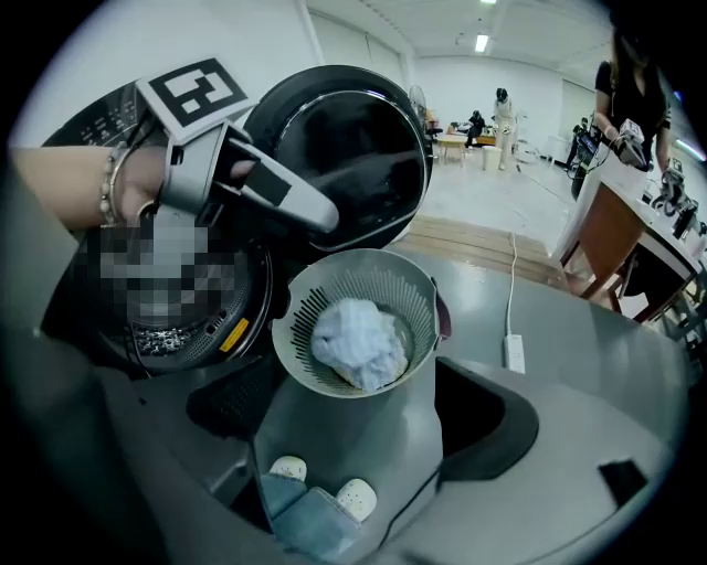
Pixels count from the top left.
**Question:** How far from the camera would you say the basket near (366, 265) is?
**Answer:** 45.1 centimetres

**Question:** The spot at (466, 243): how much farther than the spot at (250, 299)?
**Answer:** 50.6 centimetres

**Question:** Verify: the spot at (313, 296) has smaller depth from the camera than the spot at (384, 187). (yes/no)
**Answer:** no

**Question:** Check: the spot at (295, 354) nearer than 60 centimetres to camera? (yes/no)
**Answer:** yes

